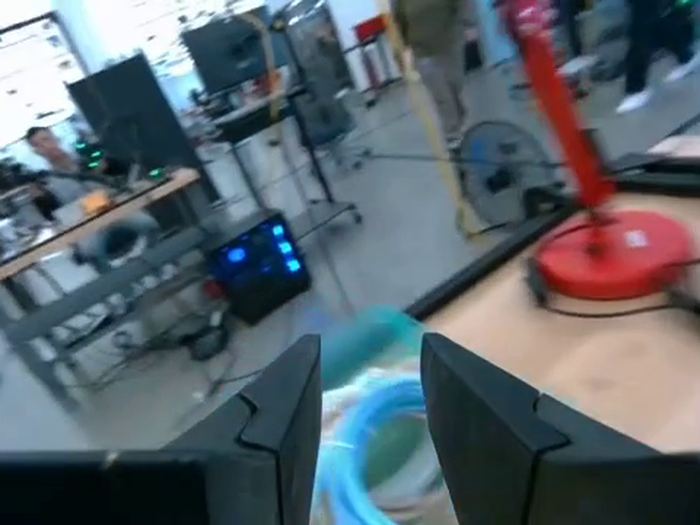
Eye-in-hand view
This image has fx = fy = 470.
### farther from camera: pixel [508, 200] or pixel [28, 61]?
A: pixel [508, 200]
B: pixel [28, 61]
B

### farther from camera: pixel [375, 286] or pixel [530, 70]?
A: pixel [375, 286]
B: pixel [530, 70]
A

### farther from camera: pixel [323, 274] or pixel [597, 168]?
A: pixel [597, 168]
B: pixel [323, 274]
B

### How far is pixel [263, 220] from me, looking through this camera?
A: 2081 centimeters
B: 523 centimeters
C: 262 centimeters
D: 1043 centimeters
C

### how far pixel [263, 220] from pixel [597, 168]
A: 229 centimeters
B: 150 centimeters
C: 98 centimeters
A

